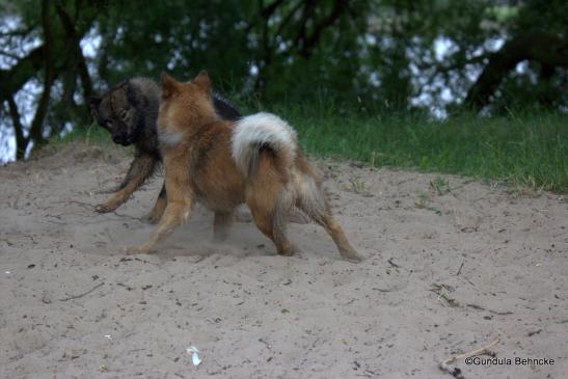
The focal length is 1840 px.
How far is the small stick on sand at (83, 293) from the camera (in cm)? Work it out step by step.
Opposite edges: (62, 301), (105, 283)
Physical span ≈ 29.6 cm
Span in the image = √((105 - 62)² + (301 - 283)²) = 47 px
Depth = focal length × physical span / span in the image = 1840 × 29.6 / 47 = 1158.8 cm
